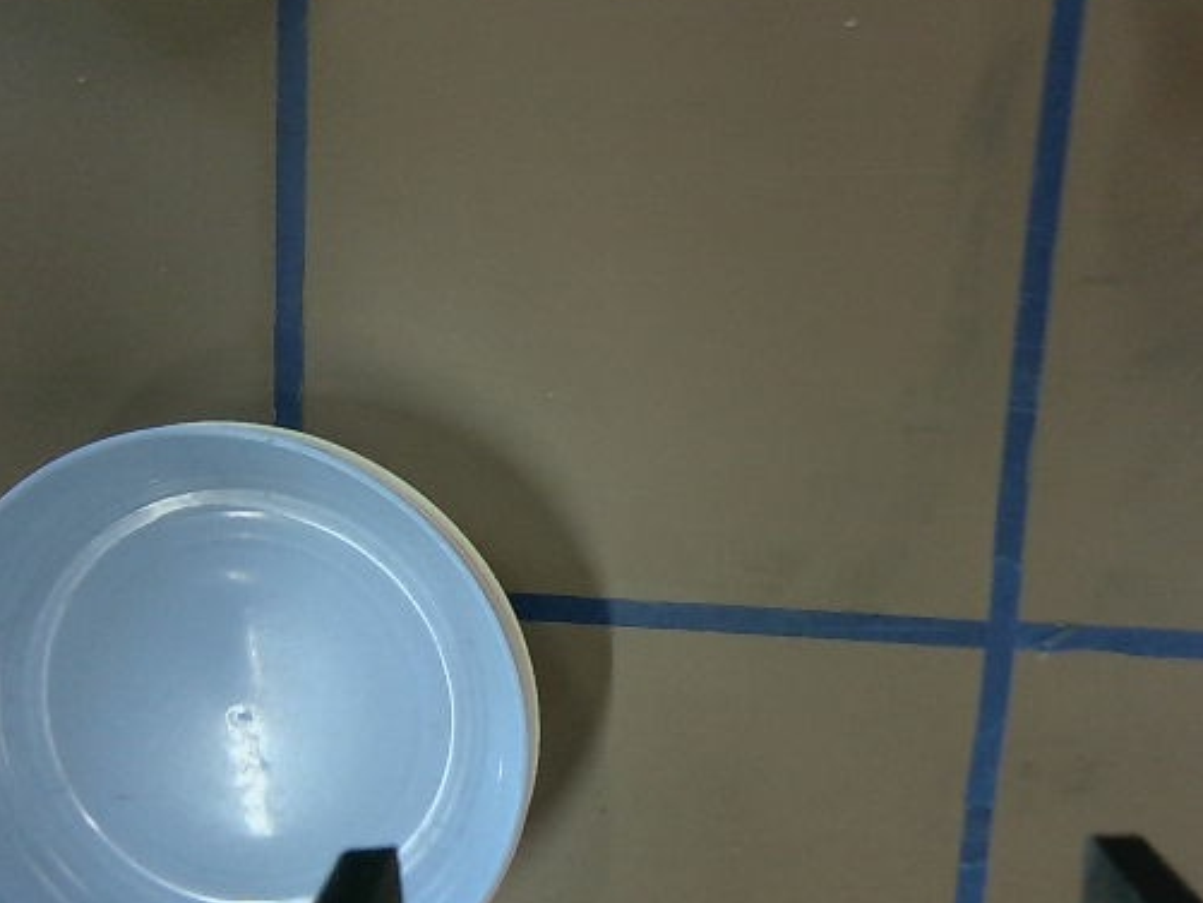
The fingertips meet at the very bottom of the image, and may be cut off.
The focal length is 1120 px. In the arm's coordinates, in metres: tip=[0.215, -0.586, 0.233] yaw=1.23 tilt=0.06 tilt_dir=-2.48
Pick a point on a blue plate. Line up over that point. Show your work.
Blue plate: at (219, 661)
Spot straight below the gripper: (722, 575)
Error right in the image ≈ -0.181 m
Error up in the image ≈ -0.029 m
Image right, in the arm's axes = (cos(yaw), sin(yaw)) = (cos(1.23), sin(1.23)) = (0.334, 0.942)
Image up, in the arm's axes = (-sin(yaw), cos(yaw)) = (-0.942, 0.334)
Move = error right × image right + error up × image up = -0.181 × (0.334, 0.942) + (-0.029) × (-0.942, 0.334) = (-0.033, -0.180) m
New position = tip + move = (0.215, -0.586) + (-0.033, -0.180) = (0.182, -0.766) m
Length of the move = √((-0.033)² + (-0.180)²) = 0.183 m
Already lined up (within 0.02 m)? 0.183 ≥ 0.02, so no
